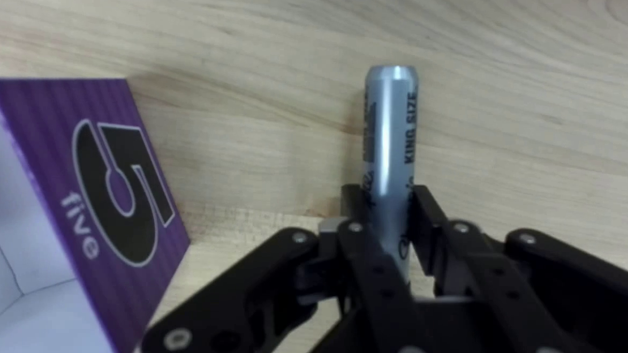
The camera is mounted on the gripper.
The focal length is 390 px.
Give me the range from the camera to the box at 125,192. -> 0.134 m.
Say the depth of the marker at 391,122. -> 0.149 m.
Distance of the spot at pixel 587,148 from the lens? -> 0.192 m.
